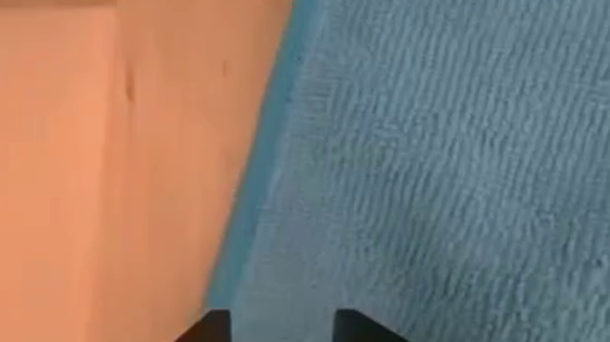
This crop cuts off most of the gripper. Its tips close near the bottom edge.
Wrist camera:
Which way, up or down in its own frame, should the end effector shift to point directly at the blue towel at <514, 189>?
Up.
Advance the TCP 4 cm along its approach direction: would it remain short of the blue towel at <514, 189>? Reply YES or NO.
NO.
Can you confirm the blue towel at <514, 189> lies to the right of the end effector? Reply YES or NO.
YES.
